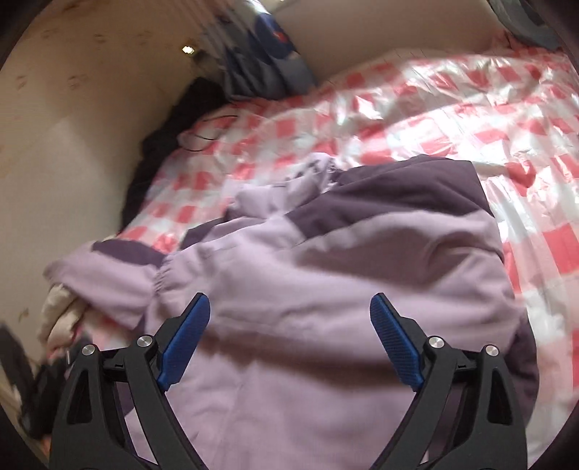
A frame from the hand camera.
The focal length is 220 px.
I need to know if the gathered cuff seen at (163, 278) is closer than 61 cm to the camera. yes
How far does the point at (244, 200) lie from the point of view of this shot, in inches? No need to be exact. Its depth is about 13 in.
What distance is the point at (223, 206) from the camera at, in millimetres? The point at (223, 206) sits about 473 mm away.
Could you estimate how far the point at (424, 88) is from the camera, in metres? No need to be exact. Estimated at 0.32 m.
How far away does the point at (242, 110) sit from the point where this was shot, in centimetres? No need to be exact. Approximately 64 cm.
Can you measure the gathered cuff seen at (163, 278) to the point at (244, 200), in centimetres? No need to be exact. 17 cm or so.
